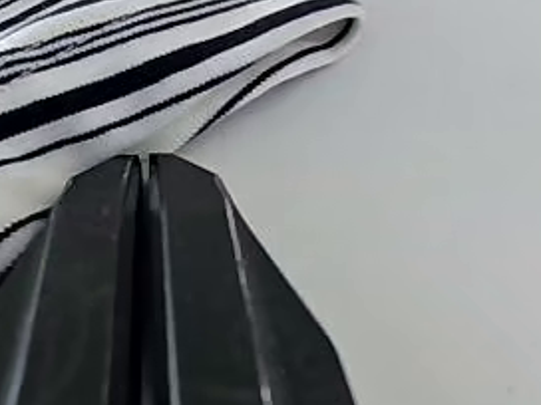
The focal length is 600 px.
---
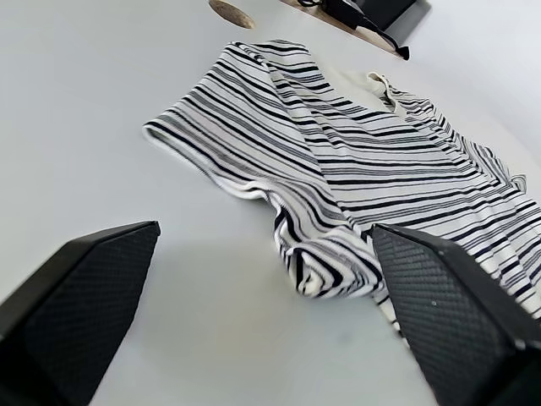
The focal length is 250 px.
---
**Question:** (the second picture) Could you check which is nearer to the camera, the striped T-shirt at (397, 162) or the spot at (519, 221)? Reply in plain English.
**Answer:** Looking at the striped T-shirt at (397, 162) and the spot at (519, 221), the camera sits closer to the striped T-shirt at (397, 162).

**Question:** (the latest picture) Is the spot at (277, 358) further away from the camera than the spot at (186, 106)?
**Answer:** No

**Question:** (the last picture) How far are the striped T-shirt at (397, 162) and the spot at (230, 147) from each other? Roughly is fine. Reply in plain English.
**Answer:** The Euclidean distance from the striped T-shirt at (397, 162) to the spot at (230, 147) measures 0.16 metres.

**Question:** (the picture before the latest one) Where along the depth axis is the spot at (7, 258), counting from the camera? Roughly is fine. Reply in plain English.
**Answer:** The spot at (7, 258) has a depth from the camera of 0.08 metres.

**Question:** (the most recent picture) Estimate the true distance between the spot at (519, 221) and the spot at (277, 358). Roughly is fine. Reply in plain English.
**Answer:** distance from the spot at (519, 221) to the spot at (277, 358) is roughly 0.33 metres

